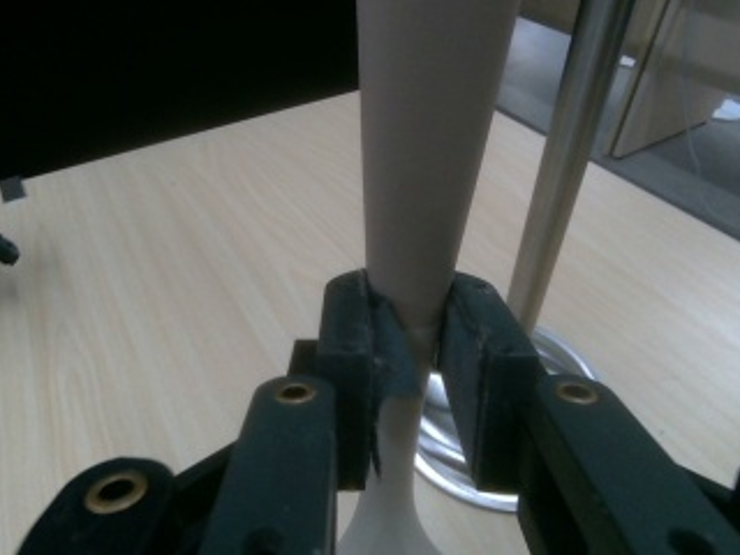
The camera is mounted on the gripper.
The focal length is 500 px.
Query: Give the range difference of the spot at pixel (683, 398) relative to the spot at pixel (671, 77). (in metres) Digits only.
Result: -1.492
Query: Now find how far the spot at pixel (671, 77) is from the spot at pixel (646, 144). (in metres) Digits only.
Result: 0.274
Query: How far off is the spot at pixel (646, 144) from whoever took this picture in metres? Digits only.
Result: 2.023
